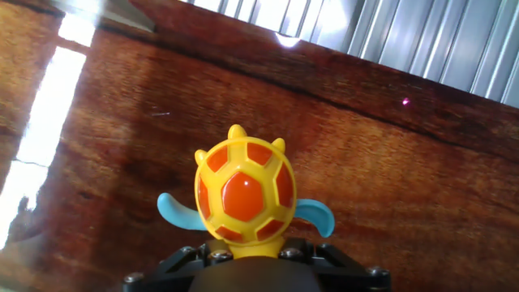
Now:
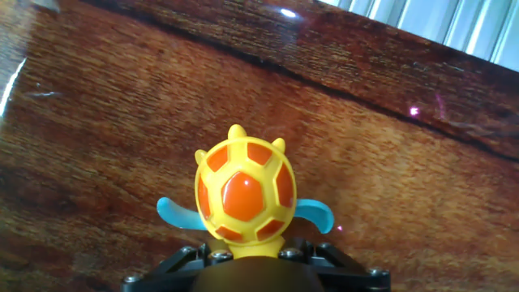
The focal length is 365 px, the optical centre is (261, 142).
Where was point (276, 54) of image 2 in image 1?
[301, 83]
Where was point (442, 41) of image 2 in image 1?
[407, 71]
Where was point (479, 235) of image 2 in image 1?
[432, 192]
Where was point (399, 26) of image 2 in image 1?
[379, 62]
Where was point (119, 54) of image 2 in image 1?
[203, 87]
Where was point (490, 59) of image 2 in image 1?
[438, 81]
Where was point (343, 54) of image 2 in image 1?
[344, 81]
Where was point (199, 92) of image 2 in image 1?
[254, 108]
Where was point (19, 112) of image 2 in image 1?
[143, 125]
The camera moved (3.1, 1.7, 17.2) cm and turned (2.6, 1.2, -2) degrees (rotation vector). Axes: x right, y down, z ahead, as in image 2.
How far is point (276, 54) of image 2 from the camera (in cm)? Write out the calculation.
In image 1: (301, 83)
Lens distortion: small
Without the rotation = (301, 83) rotated by (-2.6, -1.2, 2) degrees = (295, 101)
Parallax in y = 101 − 54 = 47 px
Pixels from centre = 101 − 142 = -41 px
Depth = (focal length × move down − pixels from centre × move ahead) / parallax = (365 × 1.7 − (-41) × 17.2) / 47 = (620.5 − (-705.2)) / 47 = 1325.7 / 47 = 28.2 cm
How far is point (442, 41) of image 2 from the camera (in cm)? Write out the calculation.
In image 1: (407, 71)
Lens distortion: small
Without the rotation = (407, 71) rotated by (-2.6, -1.2, 2) degrees = (399, 93)
Parallax in y = 93 − 41 = 52 px
Pixels from centre = 93 − 142 = -49 px
Depth = (focal length × move down − pixels from centre × move ahead) / parallax = (365 × 1.7 − (-49) × 17.2) / 52 = (620.5 − (-842.8)) / 52 = 1463.3 / 52 = 28.1 cm
